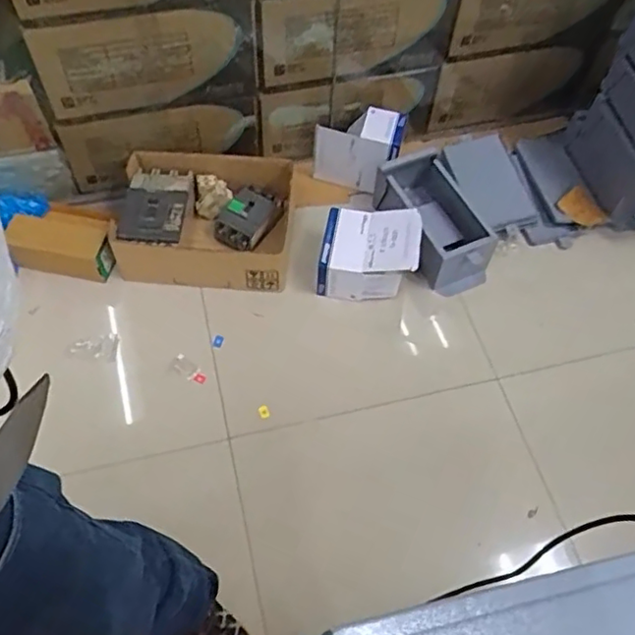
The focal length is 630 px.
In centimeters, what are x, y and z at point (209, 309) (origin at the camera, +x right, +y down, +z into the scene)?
(-24.6, -1.9, 143.2)

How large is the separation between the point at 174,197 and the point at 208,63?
0.324 m

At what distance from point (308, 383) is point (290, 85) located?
69.8 centimetres

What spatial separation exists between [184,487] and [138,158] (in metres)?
0.784

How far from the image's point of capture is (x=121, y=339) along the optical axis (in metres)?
1.413

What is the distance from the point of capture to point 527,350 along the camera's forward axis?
142.1 centimetres

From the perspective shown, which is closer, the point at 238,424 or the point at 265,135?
the point at 238,424

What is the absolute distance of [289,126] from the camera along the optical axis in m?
1.540

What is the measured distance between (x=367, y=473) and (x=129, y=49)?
1065 millimetres

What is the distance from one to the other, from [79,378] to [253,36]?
849mm

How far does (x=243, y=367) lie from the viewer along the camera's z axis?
4.561 ft

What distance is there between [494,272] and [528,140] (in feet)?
1.615

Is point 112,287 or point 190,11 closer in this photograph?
point 190,11

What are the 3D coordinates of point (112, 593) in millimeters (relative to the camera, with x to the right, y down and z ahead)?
(-187, 251, 570)

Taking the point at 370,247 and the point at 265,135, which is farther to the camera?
the point at 265,135

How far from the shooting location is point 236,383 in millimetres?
1373

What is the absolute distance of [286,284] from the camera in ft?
4.752

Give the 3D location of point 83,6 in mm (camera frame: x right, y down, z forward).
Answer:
(-460, -610, 1226)

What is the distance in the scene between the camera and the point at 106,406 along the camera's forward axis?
4.516 feet

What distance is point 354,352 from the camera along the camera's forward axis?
1442 millimetres

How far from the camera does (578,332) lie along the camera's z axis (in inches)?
56.96
